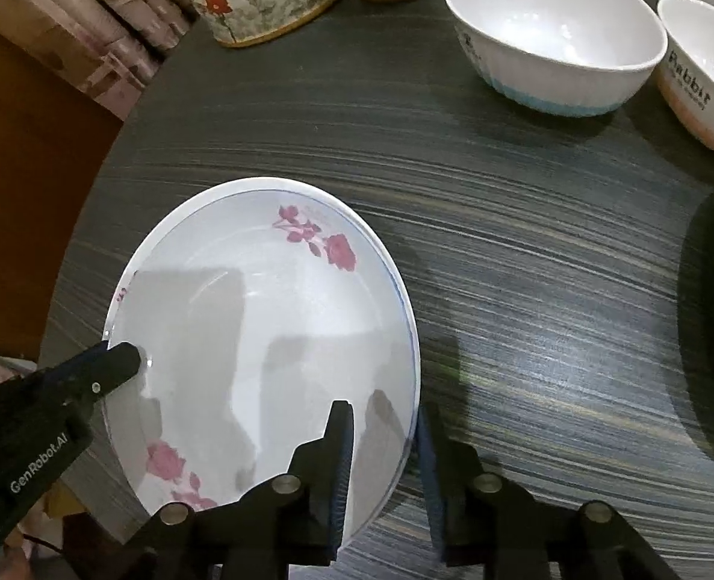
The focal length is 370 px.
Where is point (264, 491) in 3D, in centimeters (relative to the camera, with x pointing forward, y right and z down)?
(7.1, -2.1, 4.4)

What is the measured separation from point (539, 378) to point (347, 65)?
8.71 inches

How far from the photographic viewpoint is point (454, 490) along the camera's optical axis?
0.071 metres

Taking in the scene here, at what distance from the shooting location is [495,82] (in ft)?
0.496

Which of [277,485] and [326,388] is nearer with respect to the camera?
[277,485]

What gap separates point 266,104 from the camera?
230 millimetres

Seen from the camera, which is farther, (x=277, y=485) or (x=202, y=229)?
(x=202, y=229)

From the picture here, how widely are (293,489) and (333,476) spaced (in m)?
0.012

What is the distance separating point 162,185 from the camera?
243 millimetres

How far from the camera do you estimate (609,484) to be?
4.67 inches

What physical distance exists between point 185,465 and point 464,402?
0.461 feet

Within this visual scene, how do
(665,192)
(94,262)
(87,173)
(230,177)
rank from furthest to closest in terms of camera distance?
1. (87,173)
2. (94,262)
3. (230,177)
4. (665,192)

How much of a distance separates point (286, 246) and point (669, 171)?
0.679 feet

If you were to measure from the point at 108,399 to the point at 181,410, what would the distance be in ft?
0.143

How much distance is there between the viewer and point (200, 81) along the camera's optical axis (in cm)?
26.8

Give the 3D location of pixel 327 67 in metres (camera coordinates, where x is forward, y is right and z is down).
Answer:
(0.223, -0.022, -0.154)

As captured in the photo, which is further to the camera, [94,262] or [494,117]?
[94,262]

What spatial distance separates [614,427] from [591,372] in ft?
0.091

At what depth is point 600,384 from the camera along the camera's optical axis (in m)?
0.132

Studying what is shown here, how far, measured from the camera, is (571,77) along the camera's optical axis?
0.115 metres

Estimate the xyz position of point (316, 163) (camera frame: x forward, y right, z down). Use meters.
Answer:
(0.202, -0.024, -0.072)

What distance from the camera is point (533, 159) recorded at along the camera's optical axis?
16.6 centimetres

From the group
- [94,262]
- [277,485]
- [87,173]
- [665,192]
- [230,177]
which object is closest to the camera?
[277,485]
